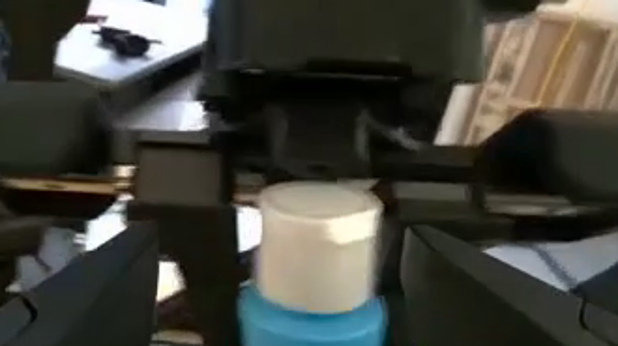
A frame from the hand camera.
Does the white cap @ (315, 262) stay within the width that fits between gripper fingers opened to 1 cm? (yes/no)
No.
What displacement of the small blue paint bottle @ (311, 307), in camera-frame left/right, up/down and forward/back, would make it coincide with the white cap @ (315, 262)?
0.0 cm to the right / 1.0 cm up / 0.3 cm back.
